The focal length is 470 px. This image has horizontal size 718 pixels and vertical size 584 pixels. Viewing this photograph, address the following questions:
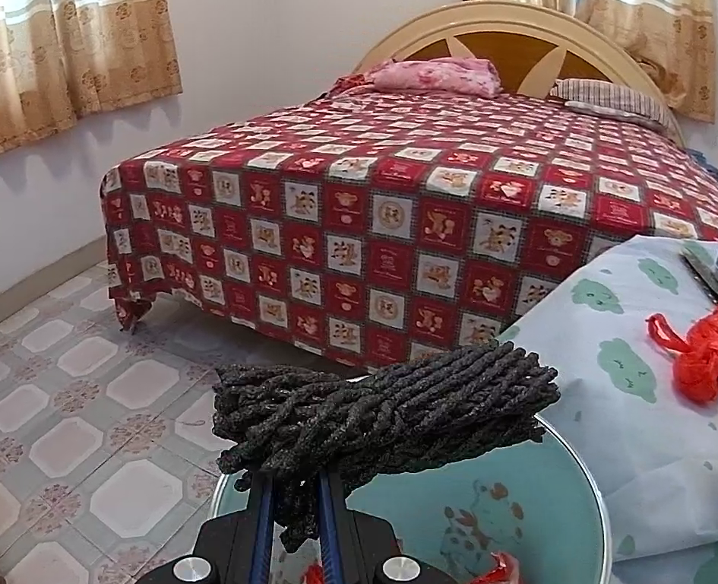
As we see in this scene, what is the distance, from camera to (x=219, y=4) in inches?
92.06

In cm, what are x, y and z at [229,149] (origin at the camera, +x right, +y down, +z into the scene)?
(-30.4, -35.7, 108.7)

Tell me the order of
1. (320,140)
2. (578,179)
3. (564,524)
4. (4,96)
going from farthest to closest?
(4,96), (320,140), (578,179), (564,524)

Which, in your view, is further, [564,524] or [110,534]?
[110,534]

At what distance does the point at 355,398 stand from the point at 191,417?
3.688 feet

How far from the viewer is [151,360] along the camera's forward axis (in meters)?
1.34

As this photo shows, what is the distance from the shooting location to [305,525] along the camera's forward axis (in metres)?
0.10

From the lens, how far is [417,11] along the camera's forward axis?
246.9cm

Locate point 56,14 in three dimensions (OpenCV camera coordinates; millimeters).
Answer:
(-1208, -1274, 1445)

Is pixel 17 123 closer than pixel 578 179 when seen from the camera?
No

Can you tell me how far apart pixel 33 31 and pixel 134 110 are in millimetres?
724

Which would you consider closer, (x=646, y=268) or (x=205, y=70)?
(x=646, y=268)

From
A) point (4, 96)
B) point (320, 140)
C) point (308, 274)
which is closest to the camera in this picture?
point (308, 274)

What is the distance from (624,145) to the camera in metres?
1.28

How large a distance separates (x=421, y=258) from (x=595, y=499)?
2.175 feet

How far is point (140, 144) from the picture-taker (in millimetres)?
2148

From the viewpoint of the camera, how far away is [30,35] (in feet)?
4.55

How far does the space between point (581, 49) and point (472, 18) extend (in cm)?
62.9

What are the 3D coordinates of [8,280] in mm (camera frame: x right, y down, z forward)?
(-1501, -107, 1627)

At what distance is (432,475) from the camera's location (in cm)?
34.5

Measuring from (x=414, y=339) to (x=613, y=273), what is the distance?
55.0 cm

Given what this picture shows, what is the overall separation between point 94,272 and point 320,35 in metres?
2.07

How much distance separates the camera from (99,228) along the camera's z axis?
2042mm
